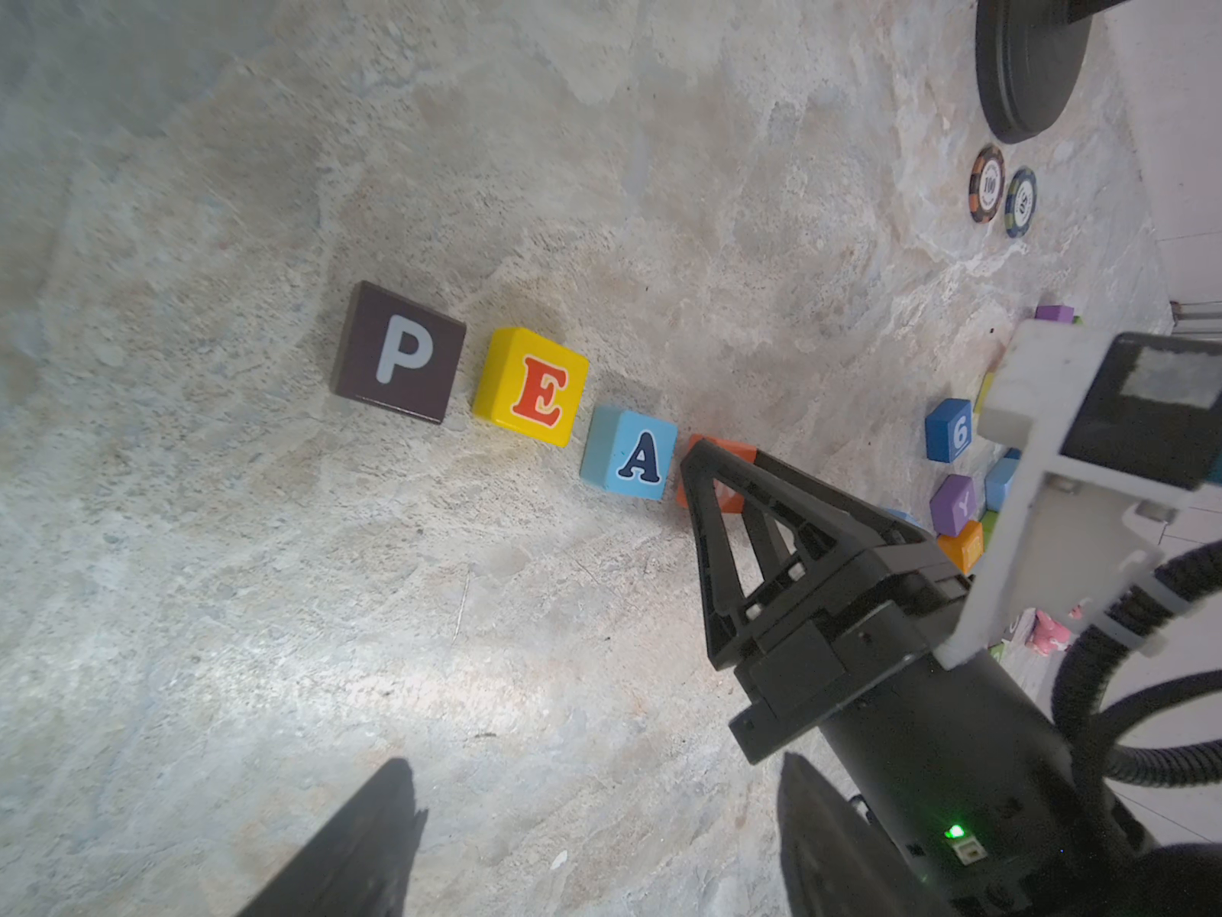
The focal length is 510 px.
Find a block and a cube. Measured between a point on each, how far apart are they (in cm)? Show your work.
Block: at (527, 399), depth ≈ 15.9 cm
Cube: at (629, 441), depth ≈ 18.6 cm
Difference in the image plane ≈ 3.5 cm
Depth difference = 18.6 − 15.9 = 2.7 cm
Straight-line distance = √(difference in the image plane² + depth difference²) = √(3.5² + 2.7²) = 4.4 cm
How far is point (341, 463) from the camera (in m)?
0.151
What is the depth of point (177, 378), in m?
0.126
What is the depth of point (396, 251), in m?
0.147
